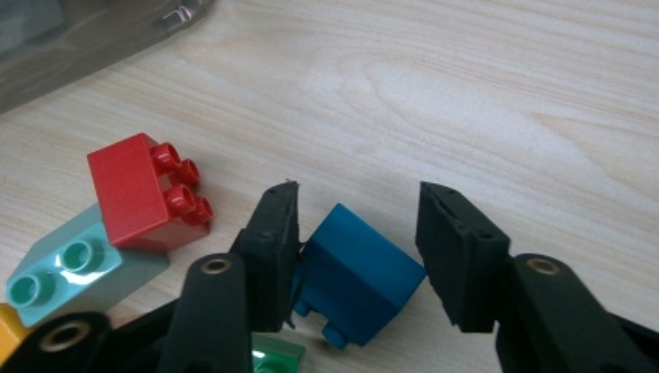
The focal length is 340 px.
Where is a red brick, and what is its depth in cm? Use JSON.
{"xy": [145, 195], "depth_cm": 10.2}
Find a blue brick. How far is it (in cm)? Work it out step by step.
Location: (361, 272)
Endpoints: (304, 247), (392, 318)
Apparent size = √((392 - 304)² + (318 - 247)²) = 113 px
Actual size ≈ 2.9 cm
Depth = focal length × actual size / apparent size = 340 × 2.9 / 113 = 8.7 cm
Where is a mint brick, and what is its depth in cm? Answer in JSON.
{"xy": [70, 268], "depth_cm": 9.5}
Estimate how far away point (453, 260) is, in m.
0.076
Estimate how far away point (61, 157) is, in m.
0.141
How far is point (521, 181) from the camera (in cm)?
13.0
